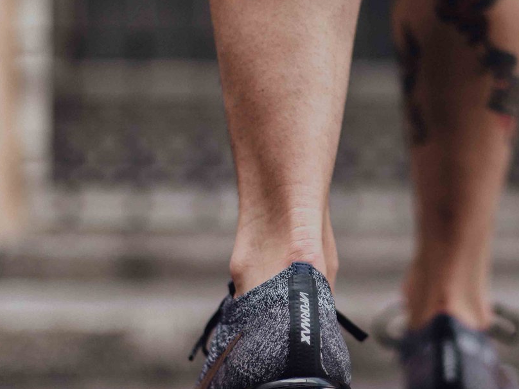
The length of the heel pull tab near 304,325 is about 7 cm.
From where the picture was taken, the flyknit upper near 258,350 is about 88 cm away.
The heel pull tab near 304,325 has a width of 2 cm.
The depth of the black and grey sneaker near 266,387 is 86 cm.
